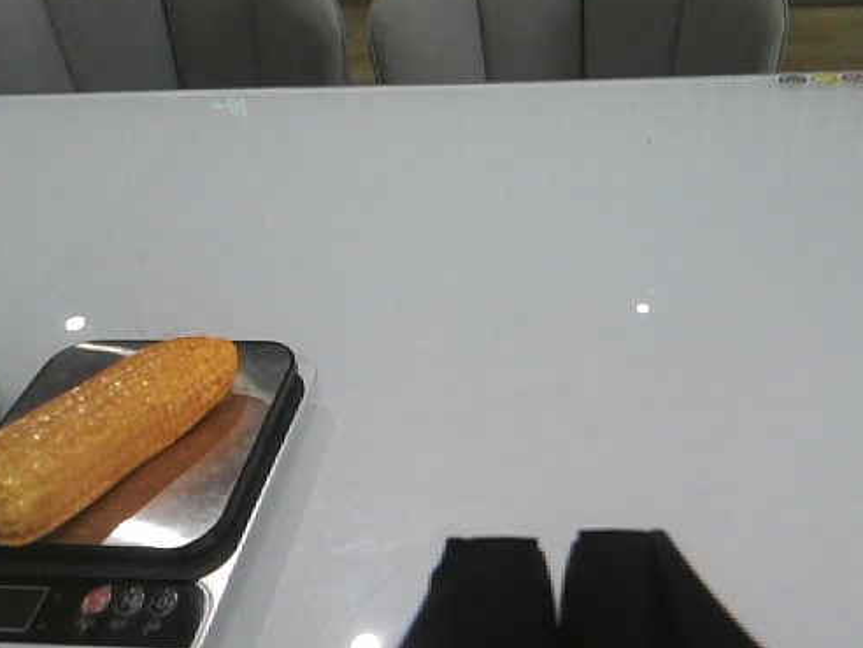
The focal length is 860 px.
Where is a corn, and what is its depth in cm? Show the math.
Location: (48, 462)
Opposite edges: (75, 386), (128, 473)
Apparent span = sqrt((128 - 75)**2 + (473 - 386)**2) = 102 px
Actual span ~ 4.5 cm
Depth = focal length * actual span / apparent span = 860 * 4.5 / 102 = 37.9 cm
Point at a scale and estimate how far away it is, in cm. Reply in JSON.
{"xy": [111, 601], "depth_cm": 36.3}
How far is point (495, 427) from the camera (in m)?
0.466
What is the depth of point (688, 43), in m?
1.028
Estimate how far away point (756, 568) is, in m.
0.387
